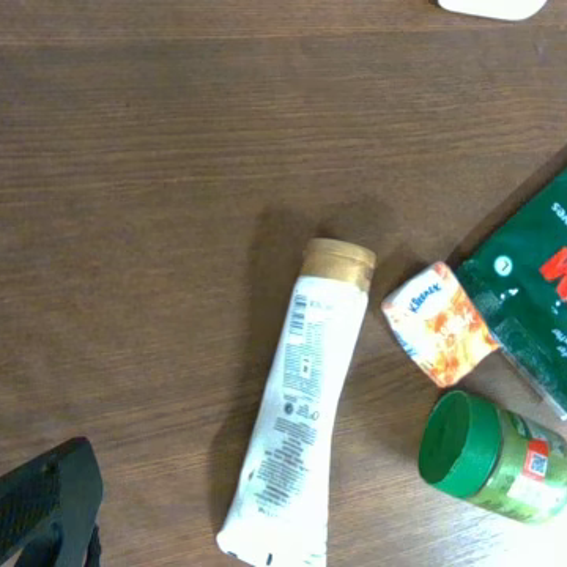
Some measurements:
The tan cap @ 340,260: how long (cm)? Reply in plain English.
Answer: About 4.6 centimetres, I think.
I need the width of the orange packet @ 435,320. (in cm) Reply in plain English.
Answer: About 5.6 centimetres.
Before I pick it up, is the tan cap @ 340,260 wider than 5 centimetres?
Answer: no
